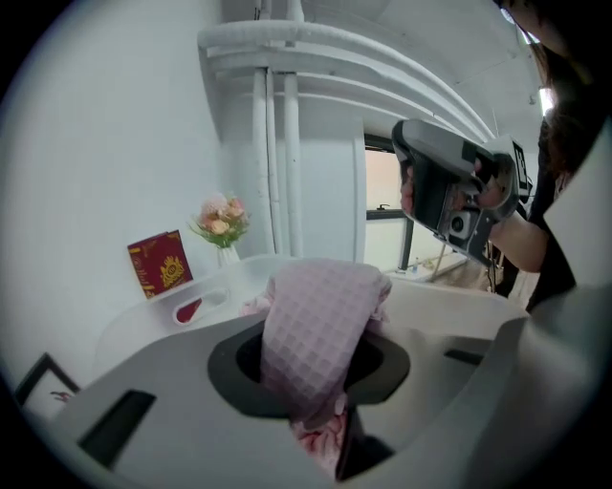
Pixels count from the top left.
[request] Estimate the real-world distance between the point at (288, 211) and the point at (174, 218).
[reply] 60.7 centimeters
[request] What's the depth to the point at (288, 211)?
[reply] 88.2 centimeters
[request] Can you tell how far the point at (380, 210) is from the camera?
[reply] 146.5 centimeters
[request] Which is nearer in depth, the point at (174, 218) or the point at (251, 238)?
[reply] The point at (174, 218)
